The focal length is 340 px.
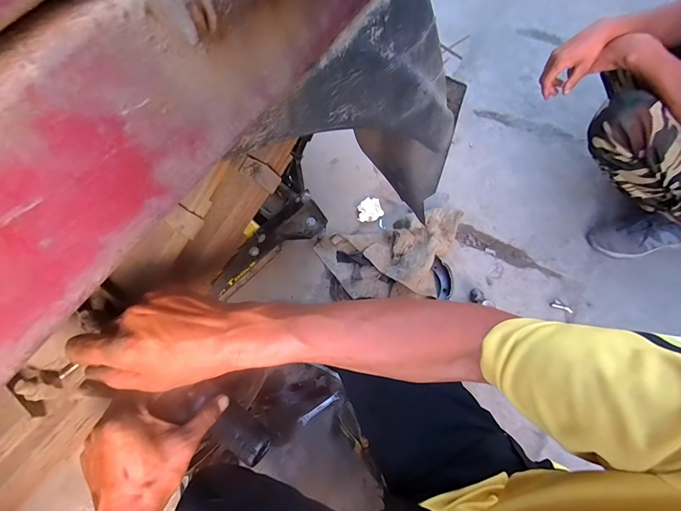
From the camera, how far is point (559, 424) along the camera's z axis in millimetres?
244

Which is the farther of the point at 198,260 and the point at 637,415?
the point at 198,260

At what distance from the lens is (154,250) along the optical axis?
0.363 m

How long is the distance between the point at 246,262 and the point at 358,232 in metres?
0.338

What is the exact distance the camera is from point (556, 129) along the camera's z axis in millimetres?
1149

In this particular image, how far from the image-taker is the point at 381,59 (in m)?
0.172

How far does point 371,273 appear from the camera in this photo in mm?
950

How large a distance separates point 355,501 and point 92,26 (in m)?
0.913

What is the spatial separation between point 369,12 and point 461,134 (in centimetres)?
107.0

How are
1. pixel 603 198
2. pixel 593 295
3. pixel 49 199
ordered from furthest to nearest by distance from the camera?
pixel 603 198, pixel 593 295, pixel 49 199

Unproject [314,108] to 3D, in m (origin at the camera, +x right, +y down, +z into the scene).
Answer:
(-0.012, -0.068, 0.158)

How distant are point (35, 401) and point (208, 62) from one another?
0.367 meters

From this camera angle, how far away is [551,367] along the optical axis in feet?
0.840

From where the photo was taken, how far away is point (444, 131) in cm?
30.2

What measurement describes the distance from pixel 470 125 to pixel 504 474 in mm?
1004

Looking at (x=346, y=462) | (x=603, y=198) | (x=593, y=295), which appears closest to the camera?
(x=346, y=462)

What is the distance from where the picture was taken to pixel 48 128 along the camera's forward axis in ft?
0.246

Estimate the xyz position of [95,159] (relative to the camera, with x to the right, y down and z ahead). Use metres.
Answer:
(-0.061, -0.024, 0.085)

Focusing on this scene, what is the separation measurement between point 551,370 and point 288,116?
25.7cm

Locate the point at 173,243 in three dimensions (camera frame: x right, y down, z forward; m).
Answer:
(-0.183, -0.013, 0.374)

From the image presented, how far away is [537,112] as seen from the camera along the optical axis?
1149 millimetres

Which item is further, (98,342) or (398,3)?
(98,342)

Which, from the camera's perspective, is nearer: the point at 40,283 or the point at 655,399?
the point at 40,283
